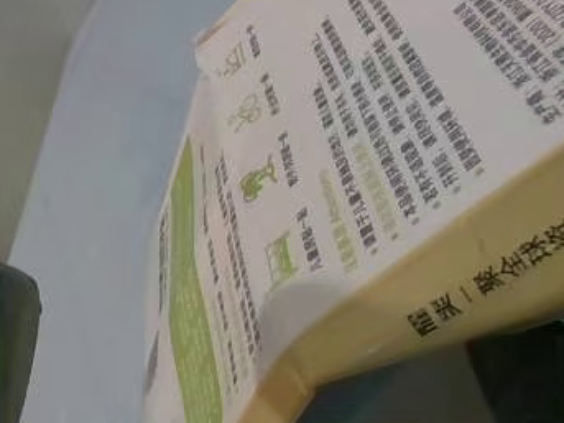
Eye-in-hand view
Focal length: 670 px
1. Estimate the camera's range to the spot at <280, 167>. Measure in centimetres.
Approximately 11.7 centimetres
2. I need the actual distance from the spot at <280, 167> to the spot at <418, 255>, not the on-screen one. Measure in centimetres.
Approximately 4.2 centimetres
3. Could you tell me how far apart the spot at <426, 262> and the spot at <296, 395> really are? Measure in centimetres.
Approximately 2.9 centimetres
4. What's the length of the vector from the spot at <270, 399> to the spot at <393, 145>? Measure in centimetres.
Approximately 4.1 centimetres
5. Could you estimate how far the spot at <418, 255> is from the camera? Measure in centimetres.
Approximately 8.0 centimetres
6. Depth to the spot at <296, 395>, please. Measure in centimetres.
Approximately 9.5 centimetres
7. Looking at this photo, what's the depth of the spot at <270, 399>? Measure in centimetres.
Approximately 9.8 centimetres
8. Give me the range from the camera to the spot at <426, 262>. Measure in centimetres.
Approximately 8.0 centimetres
